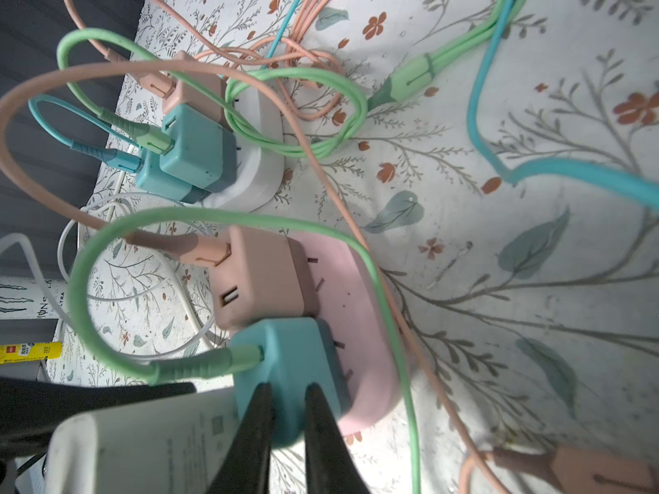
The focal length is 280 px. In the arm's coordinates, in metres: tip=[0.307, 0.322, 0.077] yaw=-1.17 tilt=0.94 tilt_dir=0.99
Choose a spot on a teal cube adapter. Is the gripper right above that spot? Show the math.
Teal cube adapter: at (294, 342)
Going straight down, the gripper lands at: (287, 398)
Offset right in the image: about -0.001 m
Offset up in the image: about 0.017 m
Image right, in the arm's axes = (cos(yaw), sin(yaw)) = (cos(-1.17), sin(-1.17)) = (0.390, -0.921)
Image up, in the arm's axes = (-sin(yaw), cos(yaw)) = (0.921, 0.390)
Move = offset right * image right + offset up * image up = -0.001 * (0.390, -0.921) + 0.017 * (0.921, 0.390) = (0.015, 0.008) m
Goal = tip + move = (0.307, 0.322) + (0.015, 0.008) = (0.322, 0.330) m
Distance to move = sqrt(0.015^2 + 0.008^2) = 0.017 m
Lined up (within 0.02 m)? 0.017 < 0.02, so yes
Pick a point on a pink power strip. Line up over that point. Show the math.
Pink power strip: at (349, 313)
Going straight down, the gripper lands at: (287, 398)
Offset right in the image: about 0.006 m
Offset up in the image: about 0.027 m
Image right, in the arm's axes = (cos(yaw), sin(yaw)) = (cos(-1.17), sin(-1.17)) = (0.390, -0.921)
Image up, in the arm's axes = (-sin(yaw), cos(yaw)) = (0.921, 0.390)
Move = offset right * image right + offset up * image up = 0.006 * (0.390, -0.921) + 0.027 * (0.921, 0.390) = (0.027, 0.005) m
Goal = tip + move = (0.307, 0.322) + (0.027, 0.005) = (0.334, 0.327) m
Distance to move = sqrt(0.027^2 + 0.005^2) = 0.027 m
Lined up before the move (within 0.02 m)? 0.027 >= 0.02, so no
